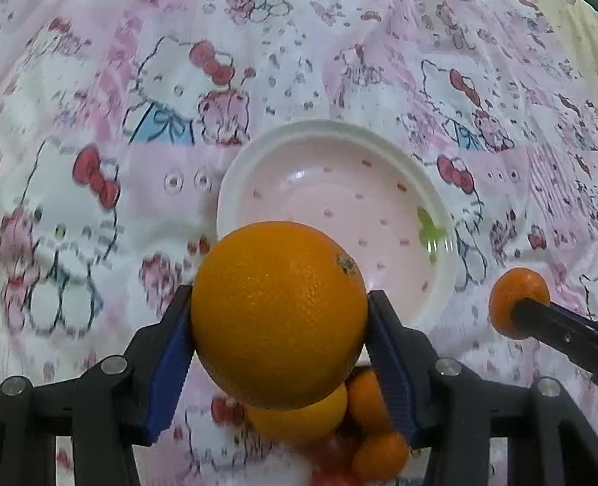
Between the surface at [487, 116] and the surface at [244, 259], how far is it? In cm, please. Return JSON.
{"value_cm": 42.5}

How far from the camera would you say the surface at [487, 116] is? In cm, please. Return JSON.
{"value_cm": 39.5}

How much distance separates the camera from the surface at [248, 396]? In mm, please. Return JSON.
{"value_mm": 98}

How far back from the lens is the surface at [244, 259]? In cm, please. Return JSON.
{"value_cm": 9.7}

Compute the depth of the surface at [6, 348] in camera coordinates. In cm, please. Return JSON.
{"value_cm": 16.6}

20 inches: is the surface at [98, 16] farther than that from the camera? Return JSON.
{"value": false}

